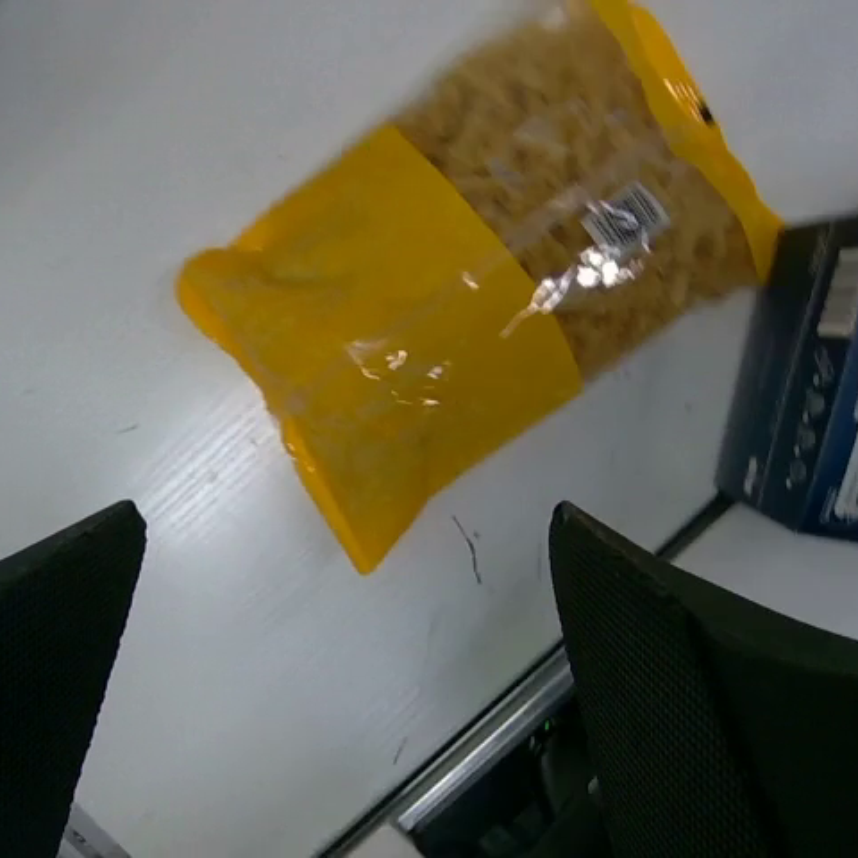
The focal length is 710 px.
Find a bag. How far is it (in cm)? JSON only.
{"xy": [506, 236], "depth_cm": 31.4}
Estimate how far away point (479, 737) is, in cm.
38.8
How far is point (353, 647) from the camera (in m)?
0.39
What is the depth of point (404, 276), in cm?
31.8
